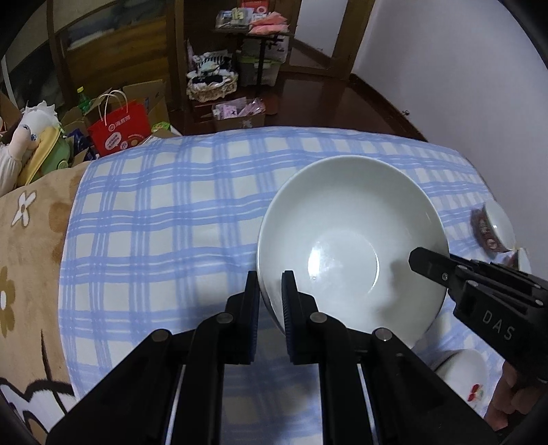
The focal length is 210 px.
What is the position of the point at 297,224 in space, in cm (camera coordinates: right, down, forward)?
(1.9, 0.1, 15.4)

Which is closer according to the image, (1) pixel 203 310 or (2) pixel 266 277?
(2) pixel 266 277

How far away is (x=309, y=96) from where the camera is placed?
51.90 inches

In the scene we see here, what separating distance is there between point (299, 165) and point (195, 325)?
0.214 m

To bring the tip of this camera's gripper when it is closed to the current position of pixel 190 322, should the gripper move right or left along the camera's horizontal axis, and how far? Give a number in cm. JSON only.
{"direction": "left", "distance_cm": 7.1}

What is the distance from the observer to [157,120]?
2.548 ft

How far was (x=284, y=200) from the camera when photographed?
0.133 metres

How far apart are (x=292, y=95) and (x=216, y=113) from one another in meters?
0.693

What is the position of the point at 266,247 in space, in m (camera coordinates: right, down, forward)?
(-0.003, 0.015, 0.124)

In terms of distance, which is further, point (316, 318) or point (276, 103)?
point (276, 103)

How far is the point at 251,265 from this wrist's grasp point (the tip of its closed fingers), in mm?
71

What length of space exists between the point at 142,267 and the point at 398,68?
195.6cm

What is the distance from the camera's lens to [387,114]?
55.39 inches

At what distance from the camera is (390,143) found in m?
0.317

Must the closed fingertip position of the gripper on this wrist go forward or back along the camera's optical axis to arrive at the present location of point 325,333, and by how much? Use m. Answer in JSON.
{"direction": "back", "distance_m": 0.064}

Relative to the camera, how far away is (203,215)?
0.218 meters

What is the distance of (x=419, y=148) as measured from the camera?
33.2 centimetres

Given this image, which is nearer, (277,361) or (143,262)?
(277,361)

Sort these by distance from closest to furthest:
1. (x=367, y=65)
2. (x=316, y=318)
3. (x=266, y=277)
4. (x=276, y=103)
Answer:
(x=316, y=318) < (x=266, y=277) < (x=276, y=103) < (x=367, y=65)

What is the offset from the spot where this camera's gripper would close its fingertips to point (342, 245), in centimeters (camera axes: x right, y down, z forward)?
(5.9, -1.6, 3.7)

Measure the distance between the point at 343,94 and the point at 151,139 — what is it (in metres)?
1.571

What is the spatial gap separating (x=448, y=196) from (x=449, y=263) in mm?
286

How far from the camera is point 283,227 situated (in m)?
0.142

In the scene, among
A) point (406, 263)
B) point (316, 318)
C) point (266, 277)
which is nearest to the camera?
point (316, 318)

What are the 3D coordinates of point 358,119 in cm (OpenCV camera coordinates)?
(61.1, -72.7, 127.2)

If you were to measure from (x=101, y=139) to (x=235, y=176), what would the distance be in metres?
0.663

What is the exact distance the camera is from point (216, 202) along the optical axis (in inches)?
8.97
